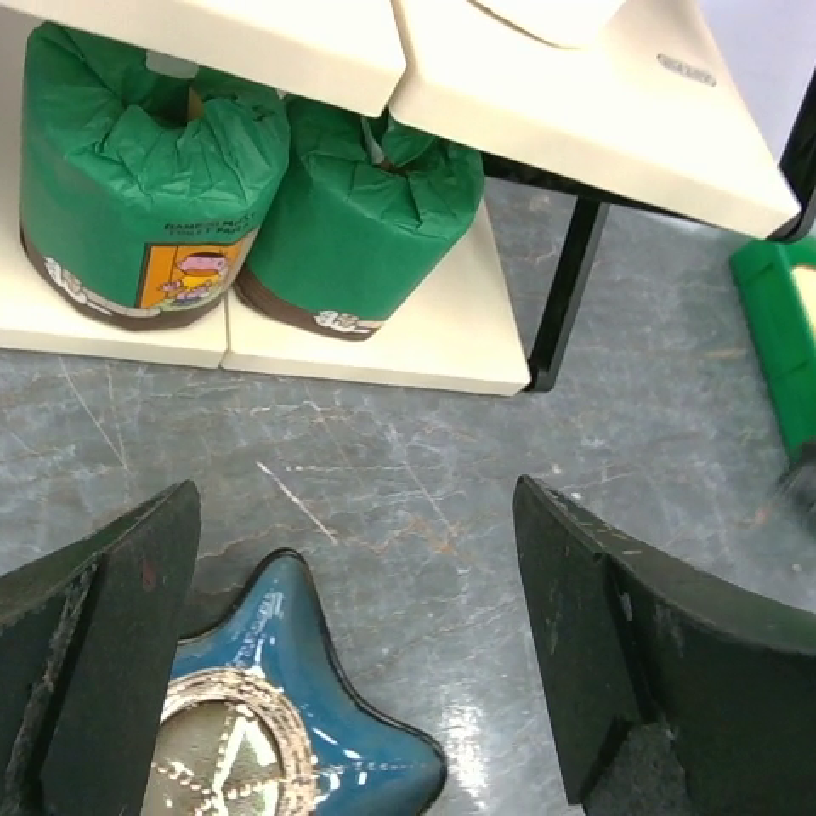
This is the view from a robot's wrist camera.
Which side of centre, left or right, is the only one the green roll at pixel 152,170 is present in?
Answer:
left
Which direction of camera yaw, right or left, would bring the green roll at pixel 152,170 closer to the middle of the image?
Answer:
left
